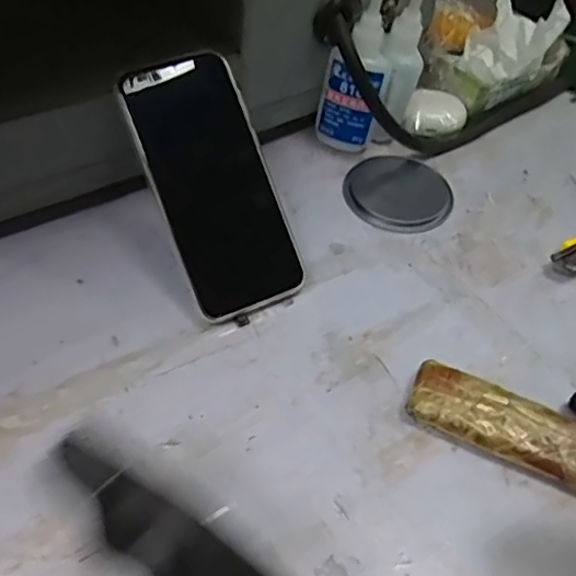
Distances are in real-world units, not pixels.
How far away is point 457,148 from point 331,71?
0.13 metres

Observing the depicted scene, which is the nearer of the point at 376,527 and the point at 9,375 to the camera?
the point at 376,527

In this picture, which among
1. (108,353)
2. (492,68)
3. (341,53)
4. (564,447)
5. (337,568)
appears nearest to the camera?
(337,568)

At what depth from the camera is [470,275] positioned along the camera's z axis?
0.44 metres

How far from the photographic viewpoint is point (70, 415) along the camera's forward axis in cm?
34.7

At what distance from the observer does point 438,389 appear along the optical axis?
1.172ft

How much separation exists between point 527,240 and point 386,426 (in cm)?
20.0

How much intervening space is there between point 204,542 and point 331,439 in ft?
0.43

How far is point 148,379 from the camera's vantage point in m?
0.37

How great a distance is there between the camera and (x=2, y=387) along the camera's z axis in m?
0.35

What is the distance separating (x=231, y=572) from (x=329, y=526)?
10.2cm

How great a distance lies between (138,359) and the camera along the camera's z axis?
1.236 feet

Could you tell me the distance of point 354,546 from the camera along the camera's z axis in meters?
0.31

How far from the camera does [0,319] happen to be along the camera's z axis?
38.3 centimetres

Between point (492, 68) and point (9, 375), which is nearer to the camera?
point (9, 375)

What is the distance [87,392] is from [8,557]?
0.312 ft

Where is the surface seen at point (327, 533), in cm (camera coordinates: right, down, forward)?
(2.0, 12.5, 31.7)

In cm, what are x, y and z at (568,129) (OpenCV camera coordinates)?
(25.3, -14.2, 57.5)

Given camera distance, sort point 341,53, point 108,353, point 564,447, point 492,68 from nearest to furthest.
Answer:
point 564,447, point 108,353, point 341,53, point 492,68

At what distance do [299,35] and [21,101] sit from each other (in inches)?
8.62

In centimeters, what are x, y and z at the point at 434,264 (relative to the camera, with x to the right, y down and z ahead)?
(10.2, -1.6, 44.2)

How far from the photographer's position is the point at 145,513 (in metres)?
0.23
